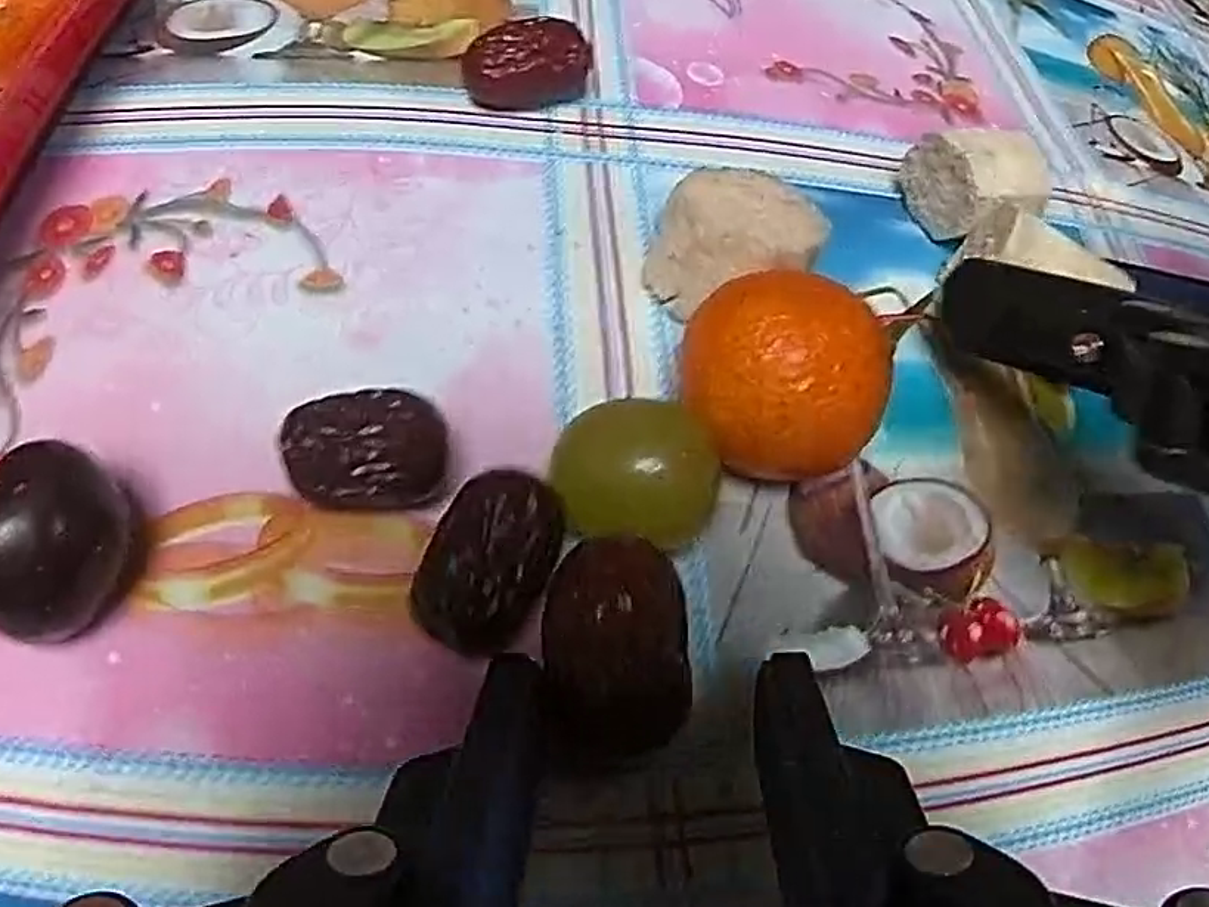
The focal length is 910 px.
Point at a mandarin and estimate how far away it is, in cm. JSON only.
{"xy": [786, 361], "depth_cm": 13.6}
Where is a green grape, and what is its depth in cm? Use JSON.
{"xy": [638, 460], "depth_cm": 13.1}
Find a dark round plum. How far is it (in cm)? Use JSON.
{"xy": [47, 534], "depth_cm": 10.3}
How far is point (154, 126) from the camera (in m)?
0.17
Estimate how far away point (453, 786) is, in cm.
9.1
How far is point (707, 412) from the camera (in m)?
0.14
